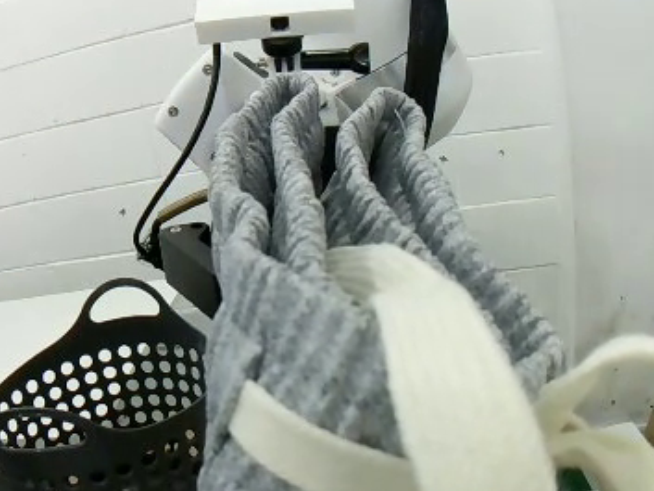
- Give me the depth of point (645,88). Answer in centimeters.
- The camera is 153.9 cm from point (645,88).
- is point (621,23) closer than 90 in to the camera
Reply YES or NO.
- YES
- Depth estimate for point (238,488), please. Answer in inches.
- About 3.0 in.
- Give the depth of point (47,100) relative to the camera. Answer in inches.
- It's 61.6 in away.
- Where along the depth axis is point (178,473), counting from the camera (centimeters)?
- Its depth is about 54.2 cm.
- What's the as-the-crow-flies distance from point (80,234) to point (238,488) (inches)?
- Looks like 66.8 in.
